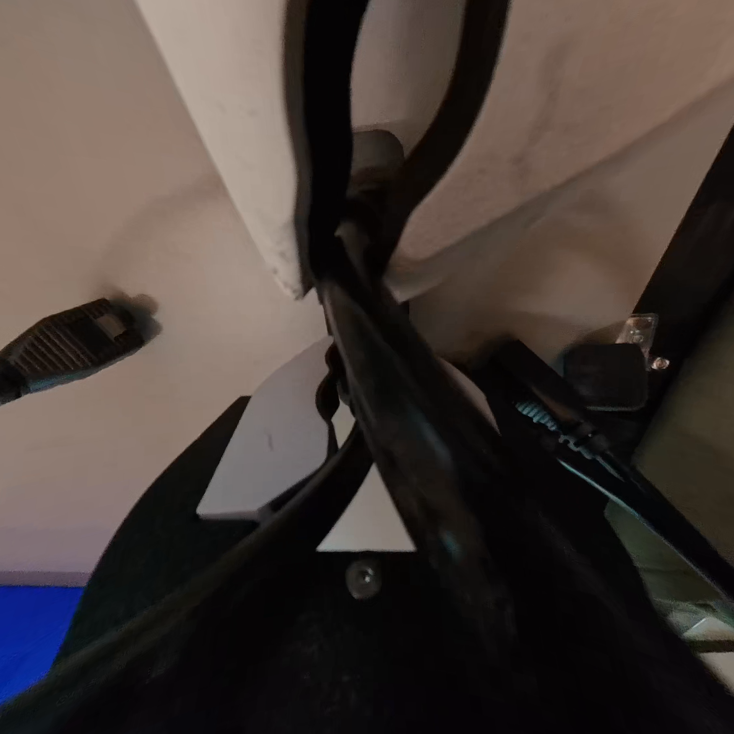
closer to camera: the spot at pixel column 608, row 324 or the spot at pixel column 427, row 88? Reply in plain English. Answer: Of the spot at pixel column 608, row 324 and the spot at pixel column 427, row 88, the camera is closer to the spot at pixel column 427, row 88.
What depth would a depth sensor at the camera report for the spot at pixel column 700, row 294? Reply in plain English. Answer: Seen from the camera, the spot at pixel column 700, row 294 lies at a depth of 7.8 inches.
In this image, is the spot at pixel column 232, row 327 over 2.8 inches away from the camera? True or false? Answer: true
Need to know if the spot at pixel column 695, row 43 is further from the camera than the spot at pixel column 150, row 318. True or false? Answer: false
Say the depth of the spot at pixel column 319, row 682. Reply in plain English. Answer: The spot at pixel column 319, row 682 appears at a camera distance of 1.5 inches.
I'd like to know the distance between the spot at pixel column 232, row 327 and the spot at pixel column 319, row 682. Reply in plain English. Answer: distance from the spot at pixel column 232, row 327 to the spot at pixel column 319, row 682 is roughly 6.1 inches
